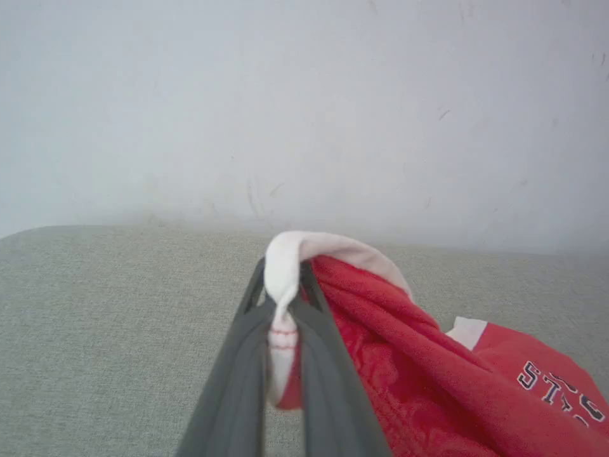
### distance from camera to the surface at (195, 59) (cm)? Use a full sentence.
The surface at (195, 59) lies at roughly 34.8 centimeters from the camera.

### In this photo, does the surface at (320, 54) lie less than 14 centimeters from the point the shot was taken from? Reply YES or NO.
NO

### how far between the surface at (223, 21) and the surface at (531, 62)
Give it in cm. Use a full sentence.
The real-world distance between the surface at (223, 21) and the surface at (531, 62) is approximately 34.6 centimeters.

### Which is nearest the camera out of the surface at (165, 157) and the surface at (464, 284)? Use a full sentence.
Out of the surface at (165, 157) and the surface at (464, 284), closest to the camera is the surface at (464, 284).

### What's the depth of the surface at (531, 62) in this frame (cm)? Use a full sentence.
The surface at (531, 62) lies at roughly 35.1 centimeters from the camera.

